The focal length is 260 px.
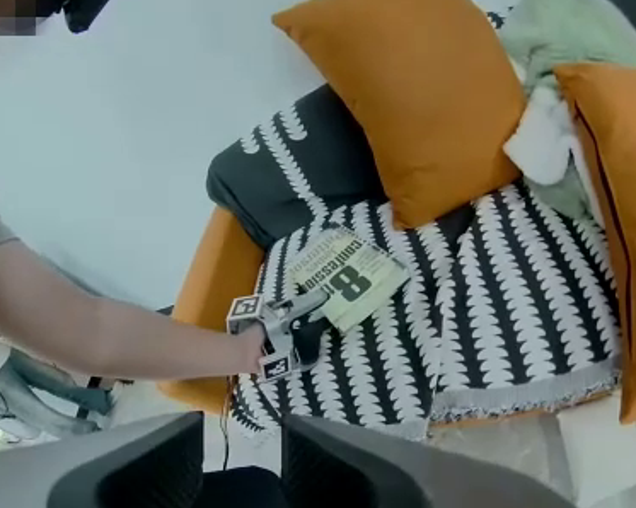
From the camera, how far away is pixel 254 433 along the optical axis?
1.688ft

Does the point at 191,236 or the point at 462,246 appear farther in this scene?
the point at 191,236

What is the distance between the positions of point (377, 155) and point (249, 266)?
44.2 cm

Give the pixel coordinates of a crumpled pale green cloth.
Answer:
[583, 24]

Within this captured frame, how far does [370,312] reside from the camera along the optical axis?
46.3cm

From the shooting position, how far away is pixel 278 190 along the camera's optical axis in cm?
71.7

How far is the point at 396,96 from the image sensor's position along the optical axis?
43.6 centimetres

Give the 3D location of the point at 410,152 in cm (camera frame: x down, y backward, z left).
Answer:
(-18.5, -47.6, -17.1)

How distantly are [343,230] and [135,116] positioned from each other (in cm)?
67.7

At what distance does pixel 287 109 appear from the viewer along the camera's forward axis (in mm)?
631

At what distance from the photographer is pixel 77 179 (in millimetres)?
708

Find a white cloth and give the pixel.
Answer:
[541,135]

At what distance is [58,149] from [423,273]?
117.2 centimetres

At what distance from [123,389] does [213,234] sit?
1.48 metres

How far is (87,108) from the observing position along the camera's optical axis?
0.55m

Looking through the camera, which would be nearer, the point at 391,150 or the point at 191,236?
the point at 391,150

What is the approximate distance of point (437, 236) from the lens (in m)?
0.51

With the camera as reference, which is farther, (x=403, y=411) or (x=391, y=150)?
(x=391, y=150)

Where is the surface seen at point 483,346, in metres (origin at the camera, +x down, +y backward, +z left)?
(0.128, -0.360, -0.255)
